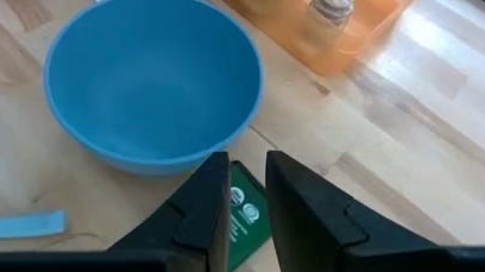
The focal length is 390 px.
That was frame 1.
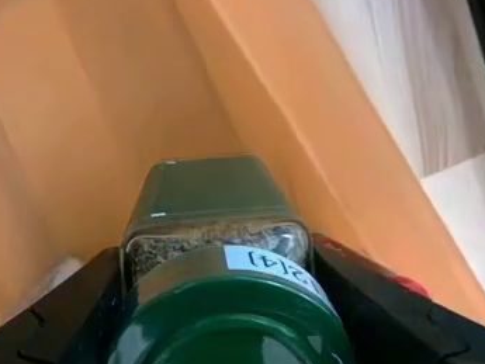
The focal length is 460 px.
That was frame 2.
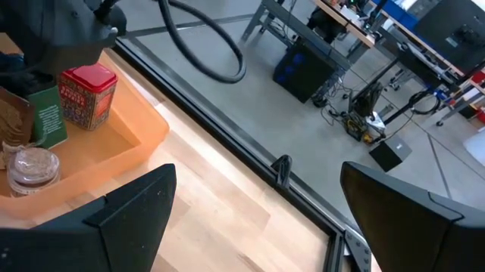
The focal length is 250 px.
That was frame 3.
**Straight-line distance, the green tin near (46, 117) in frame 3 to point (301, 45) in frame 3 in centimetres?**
approx. 248.5 centimeters

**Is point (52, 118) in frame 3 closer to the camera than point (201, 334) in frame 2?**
nope

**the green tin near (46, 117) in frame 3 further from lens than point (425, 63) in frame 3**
nope

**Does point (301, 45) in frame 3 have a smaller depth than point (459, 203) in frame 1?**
nope

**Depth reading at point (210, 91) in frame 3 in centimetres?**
approx. 204.5 centimeters

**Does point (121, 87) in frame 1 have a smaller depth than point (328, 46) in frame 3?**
yep

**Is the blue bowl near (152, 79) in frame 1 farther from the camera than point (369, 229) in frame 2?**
yep

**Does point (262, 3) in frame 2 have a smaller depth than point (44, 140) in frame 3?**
yep

